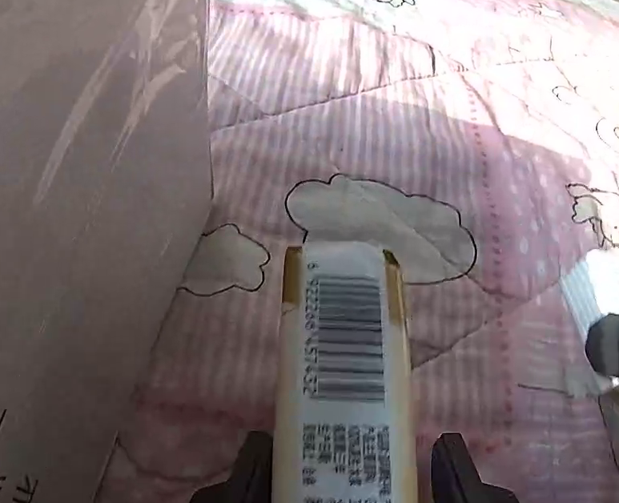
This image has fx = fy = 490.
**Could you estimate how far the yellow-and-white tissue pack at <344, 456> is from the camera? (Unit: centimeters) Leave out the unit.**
7.7

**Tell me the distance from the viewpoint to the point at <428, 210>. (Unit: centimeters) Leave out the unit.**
17.8

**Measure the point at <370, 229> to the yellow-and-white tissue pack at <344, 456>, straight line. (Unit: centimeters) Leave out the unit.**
10.3

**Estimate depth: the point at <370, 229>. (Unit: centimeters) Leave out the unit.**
17.0

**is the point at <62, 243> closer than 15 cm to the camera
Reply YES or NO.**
YES

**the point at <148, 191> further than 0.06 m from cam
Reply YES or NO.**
YES

